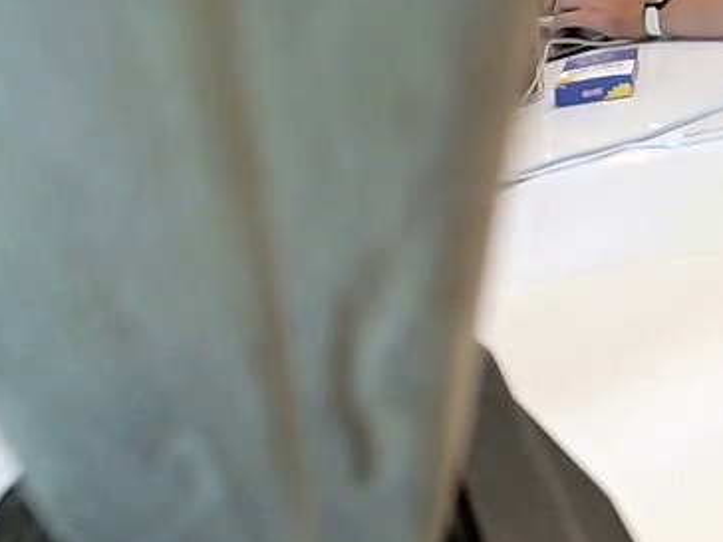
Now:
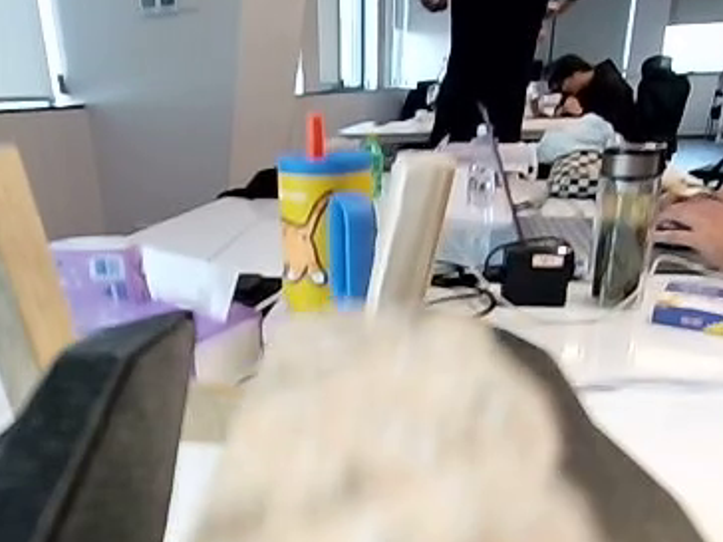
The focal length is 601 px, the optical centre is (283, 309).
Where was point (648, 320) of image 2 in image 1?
[552, 106]
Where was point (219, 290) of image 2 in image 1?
hidden
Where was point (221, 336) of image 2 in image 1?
hidden
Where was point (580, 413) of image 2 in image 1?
on the gripper
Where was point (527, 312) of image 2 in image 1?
hidden
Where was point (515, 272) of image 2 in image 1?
hidden
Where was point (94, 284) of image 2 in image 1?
out of view
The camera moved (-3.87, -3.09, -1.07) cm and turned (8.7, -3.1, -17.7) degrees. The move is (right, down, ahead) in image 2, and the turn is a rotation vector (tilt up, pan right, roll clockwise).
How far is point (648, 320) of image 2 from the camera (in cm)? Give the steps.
Same point in image 1: (552, 106)
Lens distortion: small
Without the rotation = (552, 106) rotated by (-8.7, 3.1, 17.7) degrees = (619, 293)
Shift in x = 619 - 648 = -29 px
Pixels from centre = 619 - 283 = 336 px
Depth = (focal length * move right - pixels from centre * move ahead) / shift = (601 * (-3.87) - 336 * (-1.07)) / (-29) = (-2325.87 - (-359.52)) / (-29) = -1966.35 / (-29) = 67.8 cm
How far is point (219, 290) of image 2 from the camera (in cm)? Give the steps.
Same point in image 1: hidden, so can't triangulate
Estimated depth: about 54.3 cm
